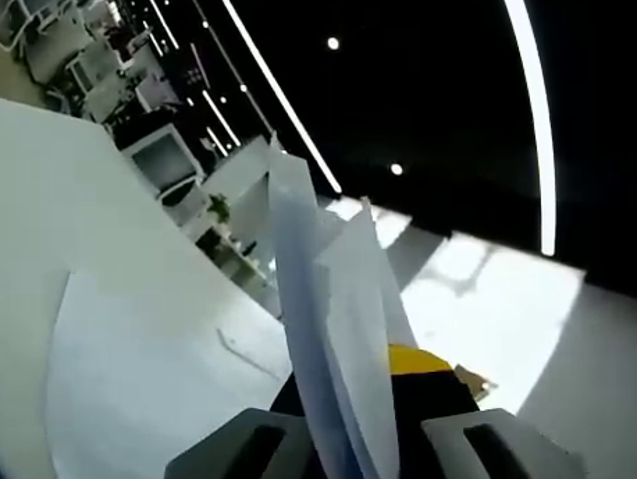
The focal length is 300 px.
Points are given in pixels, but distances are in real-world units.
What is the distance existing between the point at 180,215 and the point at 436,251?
2808mm

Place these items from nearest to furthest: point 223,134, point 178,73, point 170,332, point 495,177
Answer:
point 170,332, point 178,73, point 495,177, point 223,134

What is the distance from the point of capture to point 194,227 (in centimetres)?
285.7

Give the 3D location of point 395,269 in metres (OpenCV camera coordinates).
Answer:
(0.931, 0.374, 3.478)

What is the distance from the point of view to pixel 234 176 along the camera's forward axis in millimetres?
5589

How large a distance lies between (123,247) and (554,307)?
9.993 ft

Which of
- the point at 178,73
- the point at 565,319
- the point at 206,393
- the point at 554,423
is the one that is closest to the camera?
the point at 206,393

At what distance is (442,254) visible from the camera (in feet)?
10.695

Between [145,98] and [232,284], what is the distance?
87.74 inches

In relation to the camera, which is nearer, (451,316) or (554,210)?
(554,210)

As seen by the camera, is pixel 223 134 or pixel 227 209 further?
pixel 223 134

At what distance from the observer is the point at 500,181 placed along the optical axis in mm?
2616

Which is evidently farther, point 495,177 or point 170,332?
point 495,177

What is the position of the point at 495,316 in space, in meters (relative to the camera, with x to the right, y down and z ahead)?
(1.654, 0.794, 2.372)

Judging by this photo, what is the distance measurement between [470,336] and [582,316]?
1125mm

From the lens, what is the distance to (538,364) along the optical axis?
5.940 ft

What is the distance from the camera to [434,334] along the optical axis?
8.603 ft

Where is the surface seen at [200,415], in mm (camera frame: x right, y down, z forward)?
(-105, 150, 202)

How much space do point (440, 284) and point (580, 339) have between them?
1.653m

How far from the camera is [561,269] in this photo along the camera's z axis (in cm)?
223.2

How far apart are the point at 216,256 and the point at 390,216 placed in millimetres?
2502

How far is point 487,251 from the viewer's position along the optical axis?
115.53 inches

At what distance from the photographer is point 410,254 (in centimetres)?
351.0
